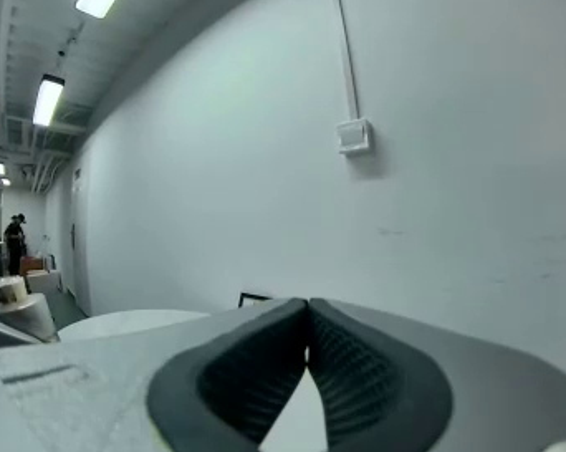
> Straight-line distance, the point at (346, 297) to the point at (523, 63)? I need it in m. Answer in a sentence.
The distance of the point at (346, 297) from the point at (523, 63) is about 0.796 m.
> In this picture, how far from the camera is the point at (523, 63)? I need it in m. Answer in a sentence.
Looking through the camera, the point at (523, 63) is about 0.366 m away.
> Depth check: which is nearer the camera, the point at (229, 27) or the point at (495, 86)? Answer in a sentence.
From the camera's viewpoint, the closer of the point at (229, 27) and the point at (495, 86) is the point at (495, 86).
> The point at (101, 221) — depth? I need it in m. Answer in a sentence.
The estimated depth of the point at (101, 221) from the camera is 2.007 m.
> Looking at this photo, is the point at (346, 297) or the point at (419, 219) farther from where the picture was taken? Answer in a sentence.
Between the point at (346, 297) and the point at (419, 219), the one lying at greater depth is the point at (346, 297).
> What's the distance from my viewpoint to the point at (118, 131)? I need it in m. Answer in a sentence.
The z-distance from the camera to the point at (118, 131) is 1.815 m.
